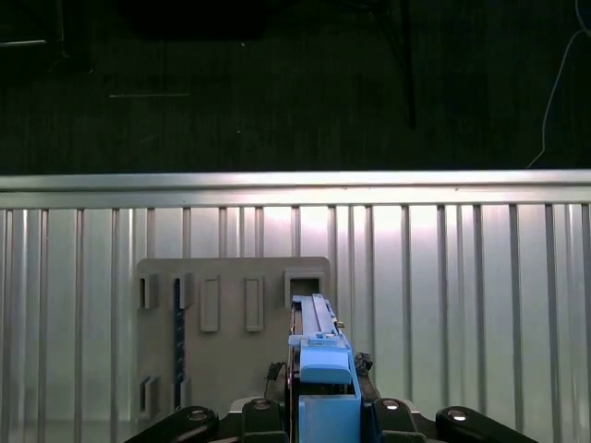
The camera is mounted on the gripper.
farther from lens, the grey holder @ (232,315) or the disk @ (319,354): The grey holder.
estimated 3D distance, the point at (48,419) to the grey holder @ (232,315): 0.231 metres.
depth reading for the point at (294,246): 0.398 metres.
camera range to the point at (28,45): 1.221 metres.
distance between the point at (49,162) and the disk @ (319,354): 1.377 metres.
